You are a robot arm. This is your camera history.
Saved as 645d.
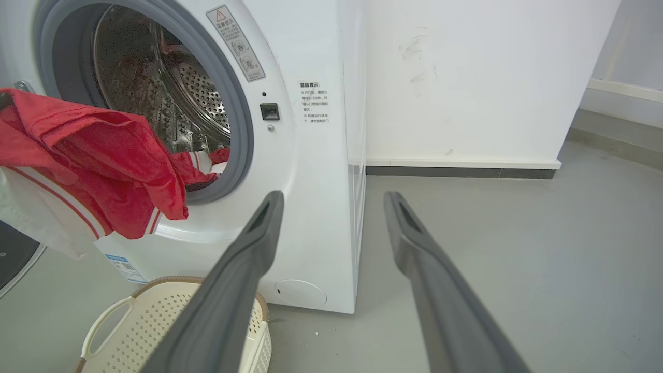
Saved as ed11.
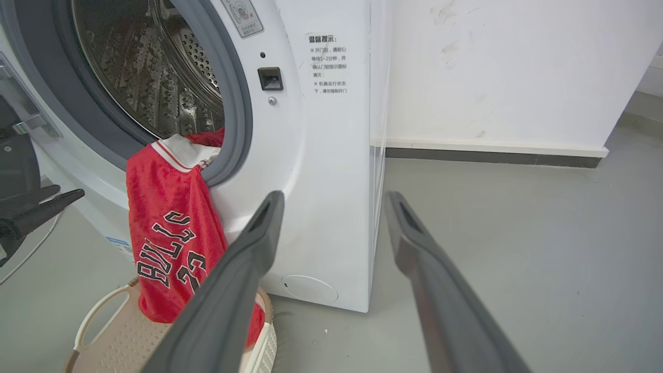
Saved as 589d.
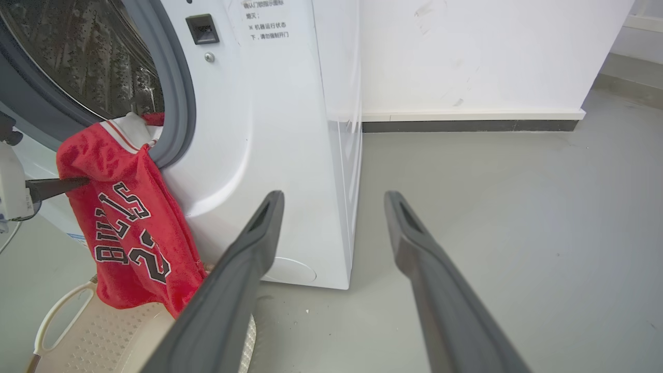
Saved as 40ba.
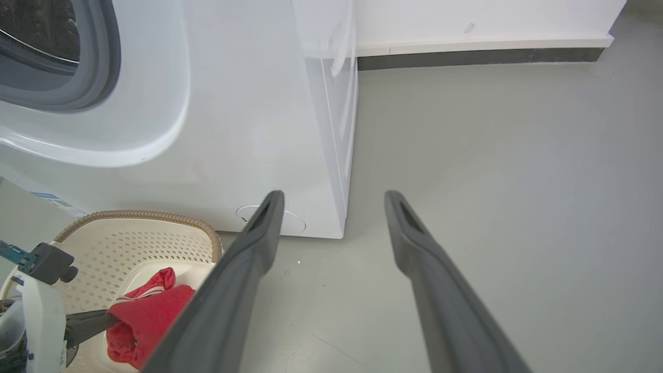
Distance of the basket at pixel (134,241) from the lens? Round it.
The camera is 45 cm from the basket at pixel (134,241).
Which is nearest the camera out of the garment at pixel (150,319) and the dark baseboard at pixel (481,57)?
The garment is nearer.
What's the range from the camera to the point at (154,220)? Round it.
Its depth is about 39 cm.
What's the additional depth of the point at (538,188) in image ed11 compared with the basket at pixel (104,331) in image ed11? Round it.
33 cm, approximately.
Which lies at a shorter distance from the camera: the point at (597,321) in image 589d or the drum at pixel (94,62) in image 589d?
The point at (597,321) in image 589d is closer to the camera.
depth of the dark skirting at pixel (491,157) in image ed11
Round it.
Depth: 84 cm.
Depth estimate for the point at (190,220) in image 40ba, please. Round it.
Depth: 36 cm.
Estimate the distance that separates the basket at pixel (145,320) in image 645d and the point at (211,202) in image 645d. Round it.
Straight line: 31 cm.
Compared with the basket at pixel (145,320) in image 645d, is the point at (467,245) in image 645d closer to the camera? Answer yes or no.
No
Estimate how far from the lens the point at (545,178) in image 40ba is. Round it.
Depth: 49 cm.
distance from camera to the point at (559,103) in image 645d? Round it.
76 cm.
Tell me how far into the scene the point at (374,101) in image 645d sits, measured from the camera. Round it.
Approximately 87 cm.
